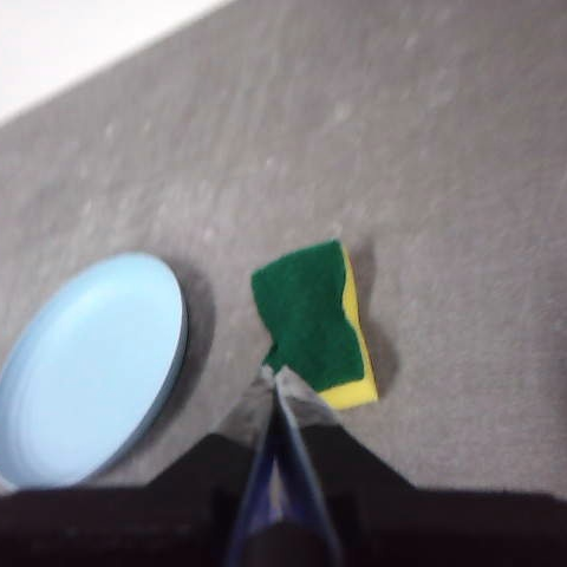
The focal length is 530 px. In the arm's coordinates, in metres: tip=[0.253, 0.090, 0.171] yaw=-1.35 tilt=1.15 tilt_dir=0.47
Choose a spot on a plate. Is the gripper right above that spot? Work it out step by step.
Plate: at (88, 370)
Where the gripper would land: (445, 548)
Gap right in the image ≈ -0.257 m
Gap up in the image ≈ 0.164 m
Image right, in the arm's axes = (cos(yaw), sin(yaw)) = (cos(-1.35), sin(-1.35)) = (0.219, -0.976)
Image up, in the arm's axes = (-sin(yaw), cos(yaw)) = (0.976, 0.219)
Move = gap right × image right + gap up × image up = -0.257 × (0.219, -0.976) + 0.164 × (0.976, 0.219) = (0.104, 0.287) m
Goal = tip + move = (0.253, 0.090) + (0.104, 0.287) = (0.357, 0.377) m
Distance to move = √(0.104² + 0.287²) = 0.305 m
Lined up (within 0.02 m)? 0.305 ≥ 0.02, so no
